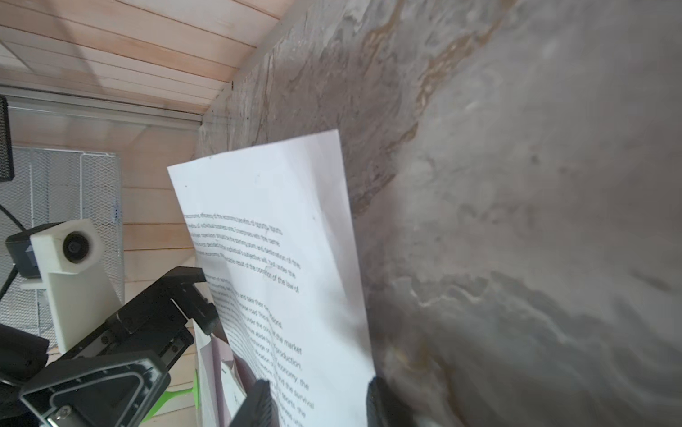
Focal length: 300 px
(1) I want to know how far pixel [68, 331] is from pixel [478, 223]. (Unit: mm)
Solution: 271 mm
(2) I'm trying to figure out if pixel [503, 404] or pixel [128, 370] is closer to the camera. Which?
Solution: pixel [503, 404]
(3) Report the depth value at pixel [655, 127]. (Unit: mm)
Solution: 46 mm
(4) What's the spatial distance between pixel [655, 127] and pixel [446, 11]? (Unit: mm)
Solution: 49 mm
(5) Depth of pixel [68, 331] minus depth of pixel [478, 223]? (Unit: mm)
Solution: 131 mm
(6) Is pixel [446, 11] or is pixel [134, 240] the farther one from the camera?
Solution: pixel [134, 240]
